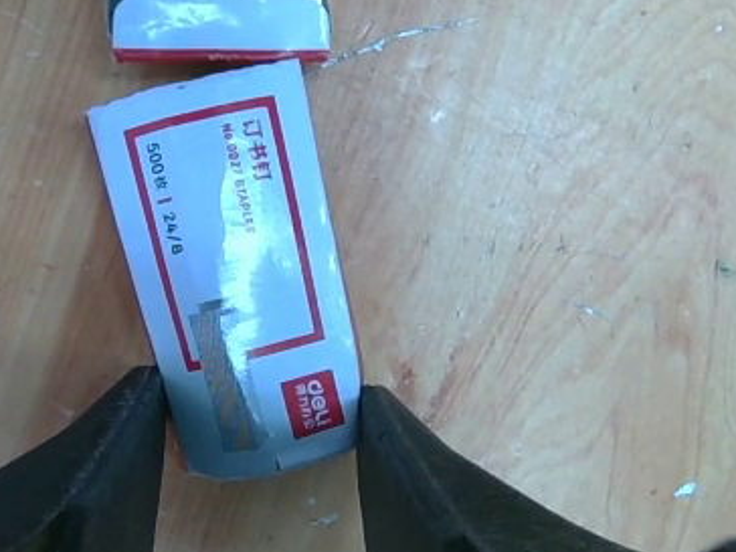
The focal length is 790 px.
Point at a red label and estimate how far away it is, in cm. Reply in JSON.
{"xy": [314, 403], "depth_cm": 13.9}
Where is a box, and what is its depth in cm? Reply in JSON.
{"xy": [209, 164], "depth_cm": 13.4}
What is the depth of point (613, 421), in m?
0.154
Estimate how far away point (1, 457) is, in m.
0.153
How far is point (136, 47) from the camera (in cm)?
13.6
